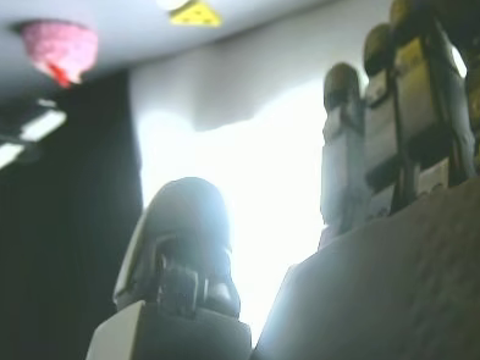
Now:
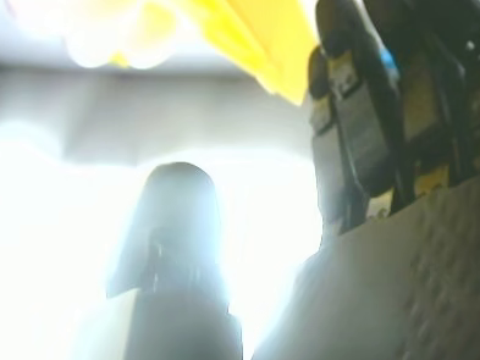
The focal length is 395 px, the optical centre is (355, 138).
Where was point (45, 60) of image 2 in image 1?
[157, 46]
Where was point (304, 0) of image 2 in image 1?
out of view
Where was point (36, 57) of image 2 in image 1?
[149, 46]
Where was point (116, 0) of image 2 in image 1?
out of view
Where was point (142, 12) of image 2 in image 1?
out of view
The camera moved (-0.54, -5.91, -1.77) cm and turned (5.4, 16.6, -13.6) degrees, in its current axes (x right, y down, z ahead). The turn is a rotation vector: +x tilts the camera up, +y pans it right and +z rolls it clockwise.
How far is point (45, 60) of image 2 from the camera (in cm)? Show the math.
Same point in image 1: (157, 46)
Lens distortion: small
Without the rotation = (157, 46) rotated by (-5.4, -16.6, 13.6) degrees = (24, 3)
Disparity in y = 3 - 60 = -57 px
Pixels from centre = 3 - 138 = -135 px
Depth = (focal length * move down - pixels from centre * move ahead) / disparity = (395 * (-5.91) - (-135) * (-1.77)) / (-57) = (-2334.45 - 238.95) / (-57) = -2573.4 / (-57) = 45.1 cm
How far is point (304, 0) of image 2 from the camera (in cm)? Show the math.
Same point in image 1: out of view, so can't triangulate
Estimated depth: about 27.8 cm
